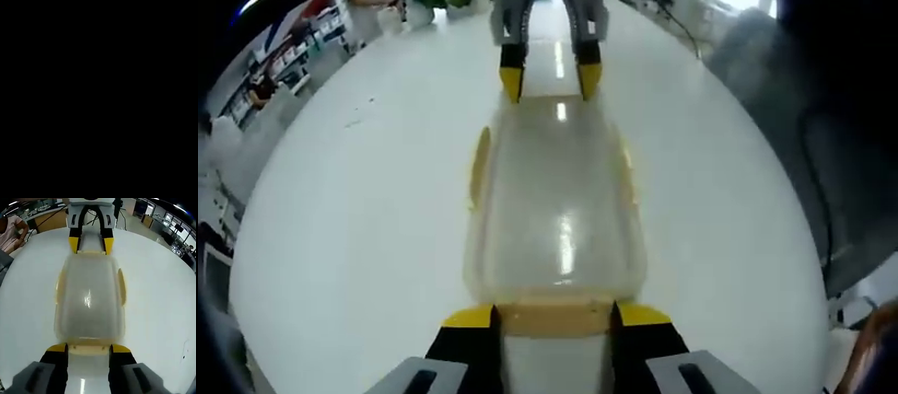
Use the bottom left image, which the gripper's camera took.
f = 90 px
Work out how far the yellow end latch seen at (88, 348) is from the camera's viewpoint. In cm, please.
Close to 9.9 centimetres.
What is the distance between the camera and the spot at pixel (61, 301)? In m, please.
About 0.131 metres from the camera.
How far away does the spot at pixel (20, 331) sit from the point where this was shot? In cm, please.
10.3 centimetres or so.
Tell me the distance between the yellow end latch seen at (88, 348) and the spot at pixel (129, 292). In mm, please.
About 121 millimetres.
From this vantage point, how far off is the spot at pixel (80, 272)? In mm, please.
148 millimetres or so.
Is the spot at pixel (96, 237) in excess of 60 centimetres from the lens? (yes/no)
no
